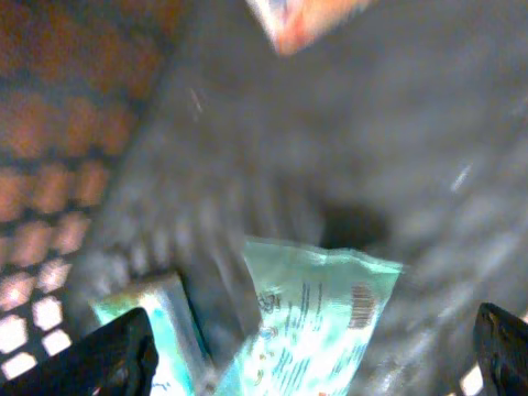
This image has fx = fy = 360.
Q: Facing the lens head-on, would the teal box at pixel (x=166, y=314) be off to your right or left?
A: right
Q: Moving sideways, through which edge could the teal box at pixel (x=166, y=314) leave the frame only after the longer trip: left or right?
A: right
